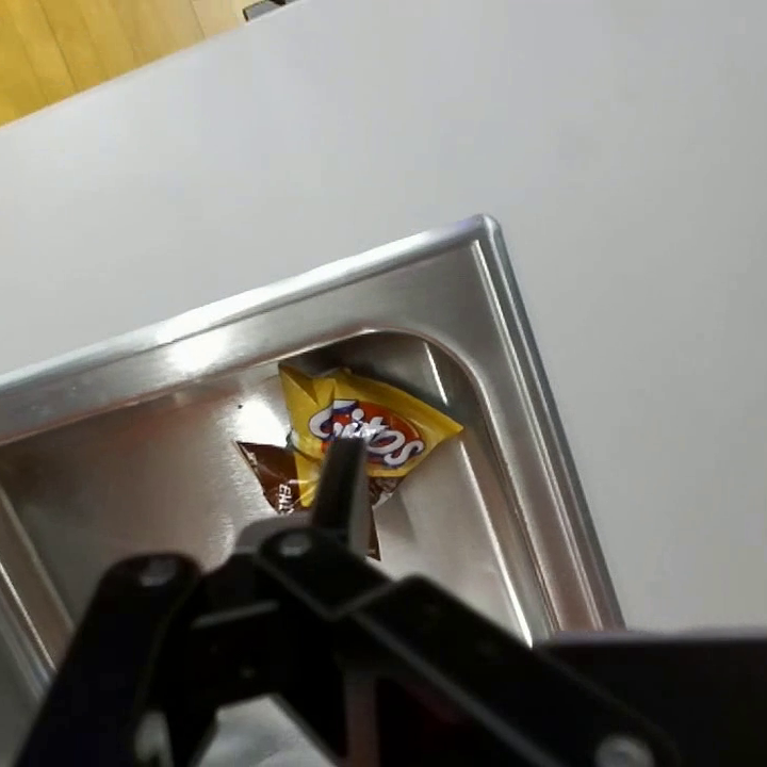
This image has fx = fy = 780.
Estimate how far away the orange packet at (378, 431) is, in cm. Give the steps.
Physical size ~ 10.5 cm
Opposite edges: (288, 438), (461, 425)
Size in pixels = sqrt((461 - 288)**2 + (438 - 425)**2) = 173 px
Distance = focal length * physical size / size in pixels = 780 * 10.5 / 173 = 47.3 cm
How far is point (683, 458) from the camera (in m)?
0.37
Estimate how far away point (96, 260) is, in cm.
38.5
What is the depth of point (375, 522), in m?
0.49
